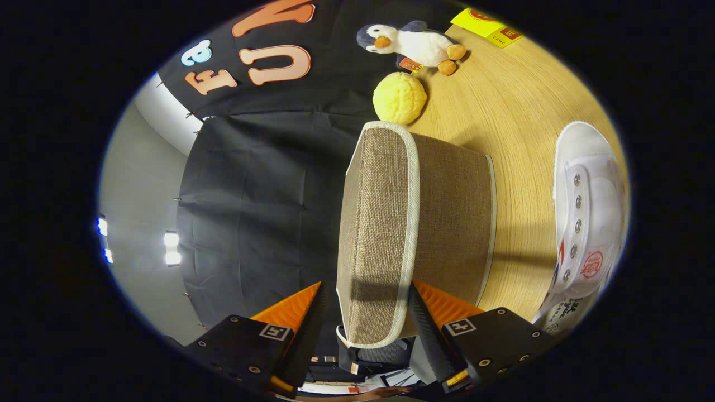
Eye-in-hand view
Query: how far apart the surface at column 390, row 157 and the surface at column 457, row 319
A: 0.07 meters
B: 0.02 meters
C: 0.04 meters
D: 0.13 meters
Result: D
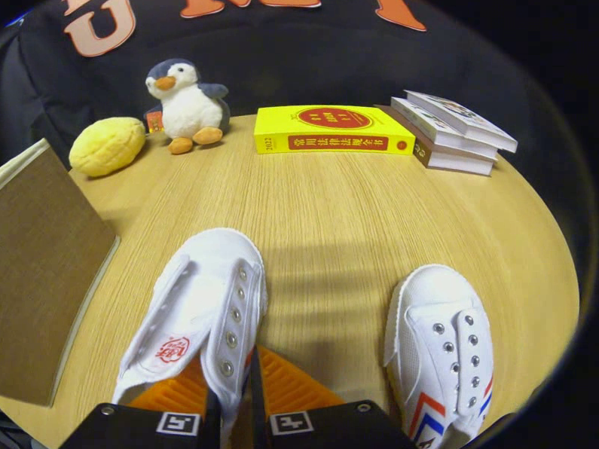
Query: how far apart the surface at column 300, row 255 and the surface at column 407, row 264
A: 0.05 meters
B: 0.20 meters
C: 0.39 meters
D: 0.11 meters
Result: D
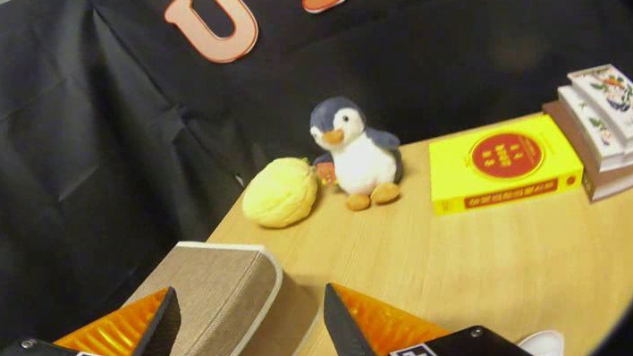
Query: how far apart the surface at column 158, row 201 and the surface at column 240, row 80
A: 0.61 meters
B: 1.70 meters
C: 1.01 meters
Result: A
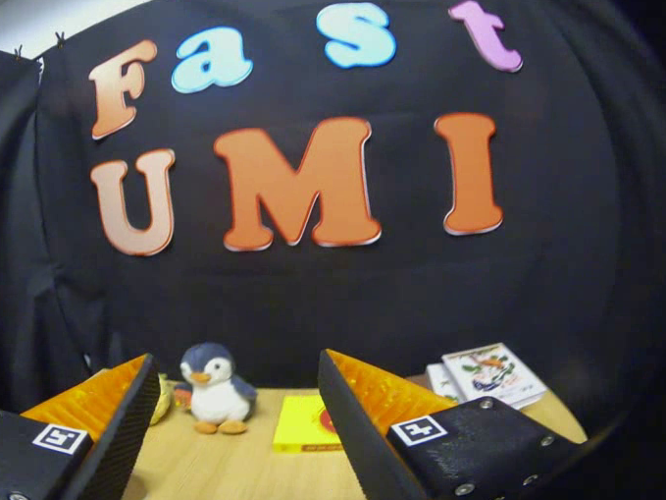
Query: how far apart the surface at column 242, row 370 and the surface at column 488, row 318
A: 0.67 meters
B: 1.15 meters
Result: A
